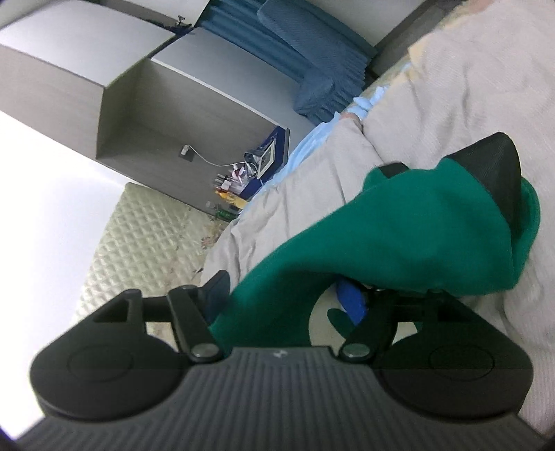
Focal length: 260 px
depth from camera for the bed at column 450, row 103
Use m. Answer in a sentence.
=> Along the camera's viewing axis, the bed at column 450, row 103 is 0.270 meters out.
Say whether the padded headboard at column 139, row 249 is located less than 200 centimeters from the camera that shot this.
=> yes
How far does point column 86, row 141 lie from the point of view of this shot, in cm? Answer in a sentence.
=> The distance between the lens and point column 86, row 141 is 95.0 centimeters.
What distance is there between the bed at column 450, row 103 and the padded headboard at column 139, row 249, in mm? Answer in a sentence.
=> Going straight from the bed at column 450, row 103 to the padded headboard at column 139, row 249 covers 1137 millimeters.
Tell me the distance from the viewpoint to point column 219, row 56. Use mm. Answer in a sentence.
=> Seen from the camera, point column 219, row 56 lies at a depth of 1331 millimeters.
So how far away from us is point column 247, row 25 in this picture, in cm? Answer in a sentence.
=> Point column 247, row 25 is at a depth of 145.7 centimeters.
